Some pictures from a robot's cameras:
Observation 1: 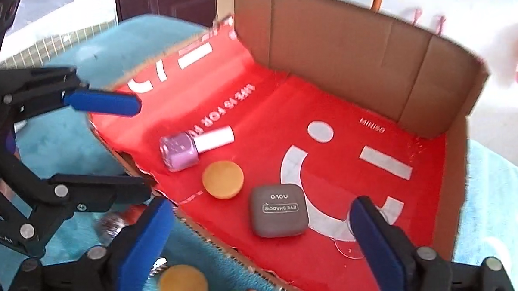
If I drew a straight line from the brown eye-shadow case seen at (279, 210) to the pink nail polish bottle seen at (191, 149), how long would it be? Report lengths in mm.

Roughly 105 mm.

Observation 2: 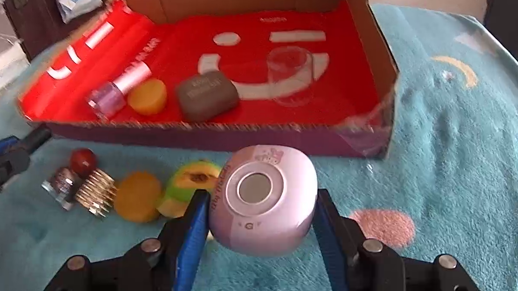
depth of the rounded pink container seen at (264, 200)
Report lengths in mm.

Roughly 101 mm.

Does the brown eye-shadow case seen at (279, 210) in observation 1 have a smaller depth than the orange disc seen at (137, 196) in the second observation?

Nope.

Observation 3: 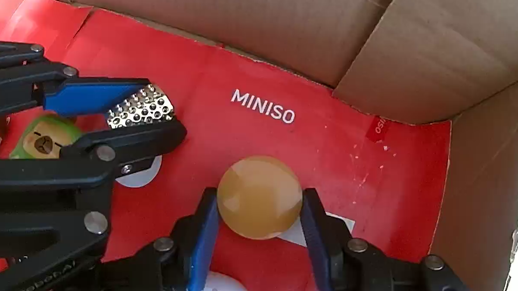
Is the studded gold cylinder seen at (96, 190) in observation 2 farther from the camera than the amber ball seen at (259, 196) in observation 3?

Yep.

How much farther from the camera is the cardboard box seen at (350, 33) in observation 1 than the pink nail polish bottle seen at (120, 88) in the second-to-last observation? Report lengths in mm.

49 mm.

